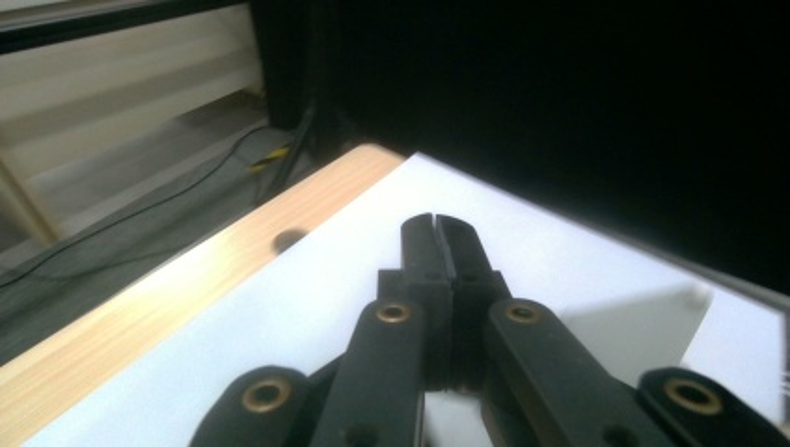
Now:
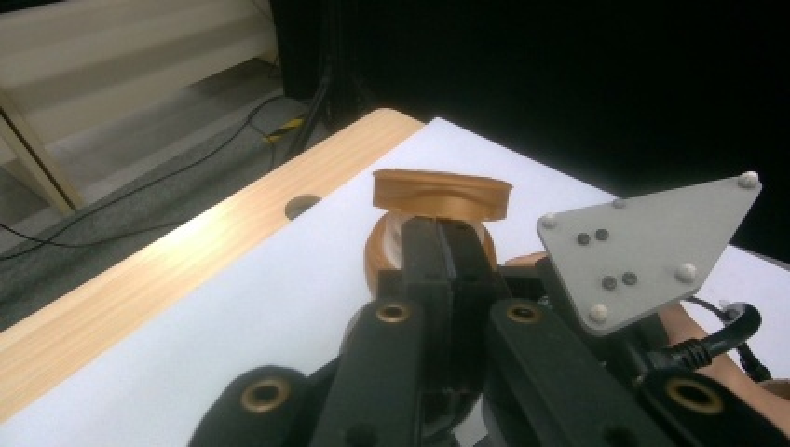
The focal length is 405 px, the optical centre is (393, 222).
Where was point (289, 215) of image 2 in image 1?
[277, 249]
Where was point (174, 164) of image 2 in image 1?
[158, 194]
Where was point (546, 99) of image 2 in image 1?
[520, 132]
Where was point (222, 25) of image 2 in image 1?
[209, 59]
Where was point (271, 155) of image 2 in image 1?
[255, 185]
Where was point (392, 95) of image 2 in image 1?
[374, 127]
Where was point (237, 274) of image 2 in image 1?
[229, 307]
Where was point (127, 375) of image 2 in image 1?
[123, 408]
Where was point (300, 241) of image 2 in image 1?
[289, 274]
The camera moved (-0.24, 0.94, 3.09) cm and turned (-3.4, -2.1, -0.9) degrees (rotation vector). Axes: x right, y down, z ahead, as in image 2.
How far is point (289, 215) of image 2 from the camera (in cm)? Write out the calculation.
Same point in image 1: (277, 249)
Lens distortion: small
Corrected for the turn = (277, 249) rotated by (3.4, 2.1, 0.9) degrees = (293, 223)
Parallax in y = 223 - 215 = 8 px, too small to triangulate
Depth by eye ≈ 47.9 cm
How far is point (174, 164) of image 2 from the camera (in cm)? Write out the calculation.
Same point in image 1: (158, 194)
Lens distortion: small
Corrected for the turn = (158, 194) rotated by (3.4, 2.1, 0.9) degrees = (177, 167)
Parallax in x = 177 - 174 = 3 px, too small to triangulate
Depth by eye ≈ 155.8 cm
